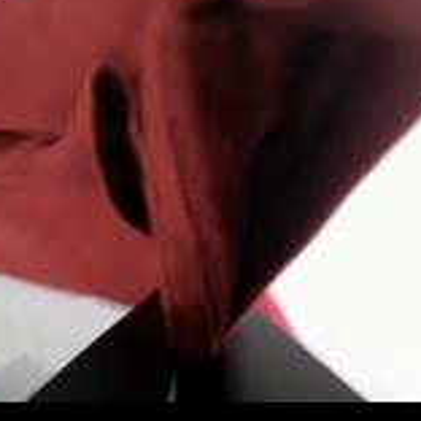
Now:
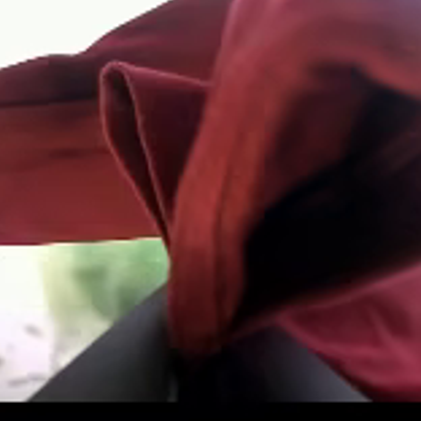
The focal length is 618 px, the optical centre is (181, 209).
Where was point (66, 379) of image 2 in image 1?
on the gripper
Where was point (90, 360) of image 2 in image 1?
on the gripper
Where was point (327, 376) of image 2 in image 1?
on the gripper
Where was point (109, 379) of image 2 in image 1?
on the gripper
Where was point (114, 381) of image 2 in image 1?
on the gripper
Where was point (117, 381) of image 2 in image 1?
on the gripper
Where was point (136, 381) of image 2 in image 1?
on the gripper
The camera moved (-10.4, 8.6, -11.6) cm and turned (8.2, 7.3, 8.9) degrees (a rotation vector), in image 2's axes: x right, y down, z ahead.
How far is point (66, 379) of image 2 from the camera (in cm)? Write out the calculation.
In image 1: it moves with the camera, so can't triangulate
Depth by eye ≈ 12.7 cm
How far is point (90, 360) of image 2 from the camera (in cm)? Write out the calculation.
In image 1: it moves with the camera, so can't triangulate
Depth by eye ≈ 13.4 cm
